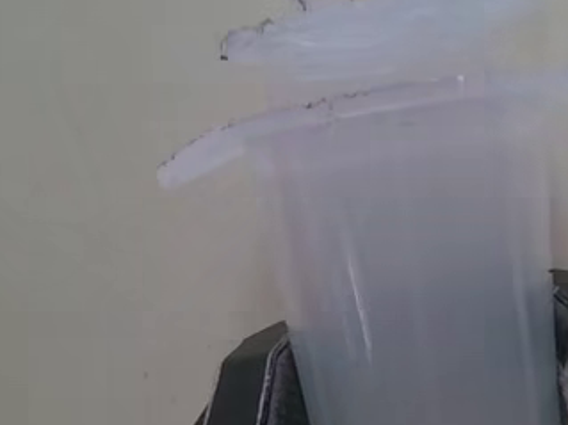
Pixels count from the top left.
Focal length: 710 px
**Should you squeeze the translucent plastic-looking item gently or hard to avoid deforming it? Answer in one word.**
Gently

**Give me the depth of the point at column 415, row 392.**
7.6 cm.

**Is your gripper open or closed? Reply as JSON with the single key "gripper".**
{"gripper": "open"}

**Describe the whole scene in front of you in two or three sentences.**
A cloudy, translucent plastic-looking item, shaped like a cup or tub, fills much of the right side of the view, with dark gripper parts on either side of it. Behind it is a plain beige surface. Whitish bands with small dark specks along their edges run across the upper part of the view.

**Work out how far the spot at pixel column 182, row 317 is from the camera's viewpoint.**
10.2 cm.

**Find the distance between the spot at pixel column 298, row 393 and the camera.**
8.1 cm.

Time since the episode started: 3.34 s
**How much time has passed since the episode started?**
3.34 s have passed since the episode started.

